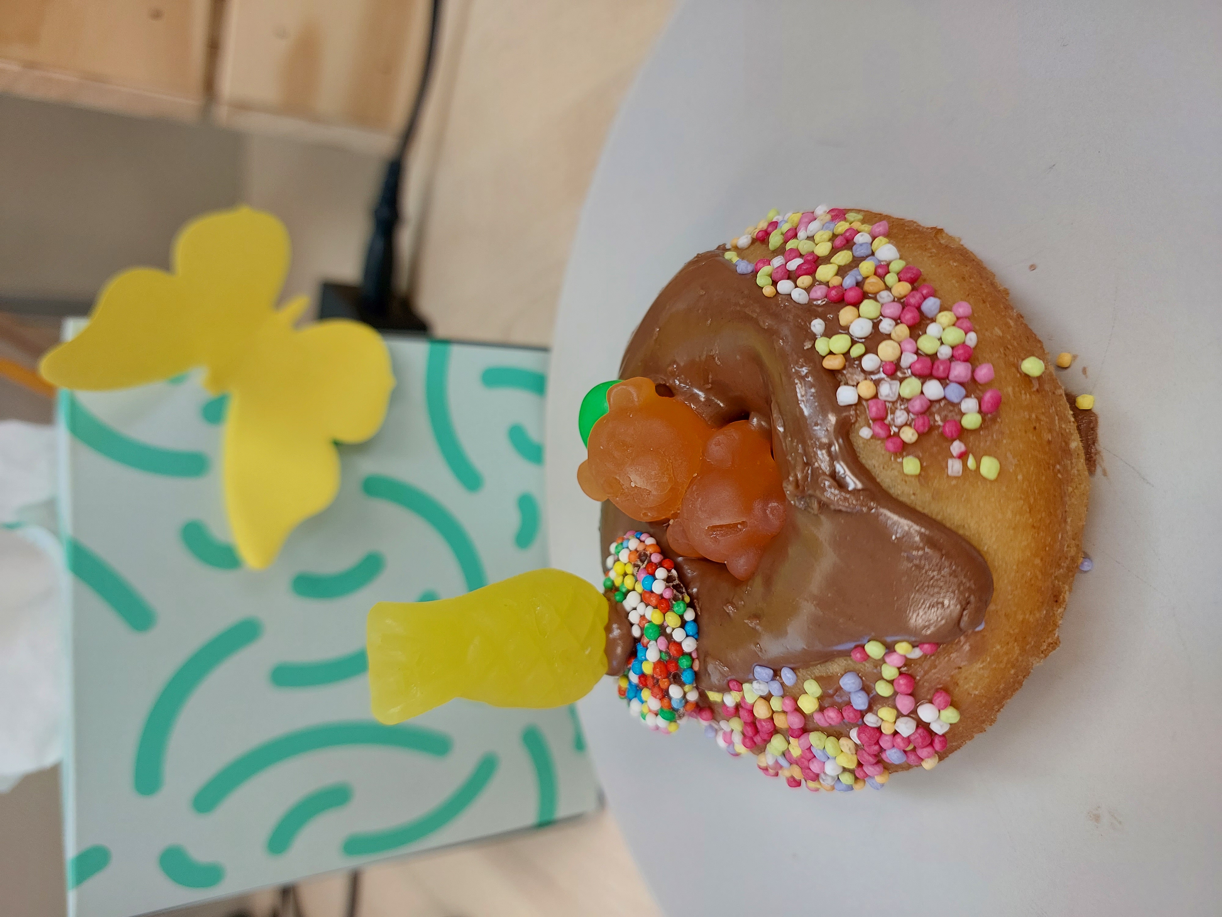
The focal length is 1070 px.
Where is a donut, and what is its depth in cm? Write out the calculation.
Position in the image: (832, 500)
Edges: (813, 789), (857, 212)
Size in the image = √((857 - 813)² + (789 - 212)²) = 579 px
Physical size ≈ 7.9 cm
Depth = focal length · physical size / size in the image = 1070 · 7.9 / 579 = 14.6 cm
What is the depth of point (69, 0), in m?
0.252
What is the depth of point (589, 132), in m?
0.271
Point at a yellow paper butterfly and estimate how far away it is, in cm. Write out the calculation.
Position in the image: (242, 366)
Edges: (149, 268), (338, 488)
Size in the image = √((338 - 149)² + (488 - 268)²) = 290 px
Physical size ≈ 5.9 cm
Depth = focal length · physical size / size in the image = 1070 · 5.9 / 290 = 21.8 cm
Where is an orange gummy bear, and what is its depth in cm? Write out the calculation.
Position in the image: (732, 502)
Edges: (716, 560), (749, 422)
Size in the image = √((749 - 716)² + (560 - 422)²) = 142 px
Physical size ≈ 2.0 cm
Depth = focal length · physical size / size in the image = 1070 · 2.0 / 142 = 15.1 cm
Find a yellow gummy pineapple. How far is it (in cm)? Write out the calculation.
Position in the image: (489, 646)
Edges: (369, 665), (604, 626)
Size in the image = √((604 - 369)² + (665 - 626)²) = 238 px
Physical size ≈ 3.4 cm
Depth = focal length · physical size / size in the image = 1070 · 3.4 / 238 = 15.3 cm
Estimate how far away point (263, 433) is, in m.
0.217
